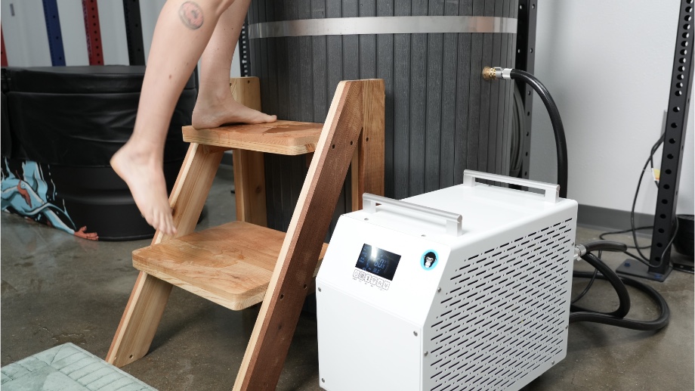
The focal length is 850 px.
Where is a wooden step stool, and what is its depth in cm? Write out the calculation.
Position in the image: (249, 243)
Endpoints: (120, 366), (369, 80)
Span in the image = √((369 - 120)² + (366 - 80)²) = 379 px
Real span ≈ 92.3 cm
Depth = focal length × real span / span in the image = 850 × 92.3 / 379 = 207.0 cm
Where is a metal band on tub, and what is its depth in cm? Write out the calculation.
Position in the image: (382, 25)
Endpoints: (248, 29), (516, 23)
Span in the image = √((516 - 248)² + (29 - 23)²) = 268 px
Real span ≈ 67.7 cm
Depth = focal length × real span / span in the image = 850 × 67.7 / 268 = 214.7 cm
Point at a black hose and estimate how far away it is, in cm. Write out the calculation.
Position in the image: (554, 123)
Endpoints: (526, 72), (566, 196)
Span in the image = √((566 - 526)² + (196 - 72)²) = 130 px
Real span ≈ 36.0 cm
Depth = focal length × real span / span in the image = 850 × 36.0 / 130 = 235.4 cm
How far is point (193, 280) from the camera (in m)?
1.989
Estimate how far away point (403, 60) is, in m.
2.132
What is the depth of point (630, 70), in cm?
309.2
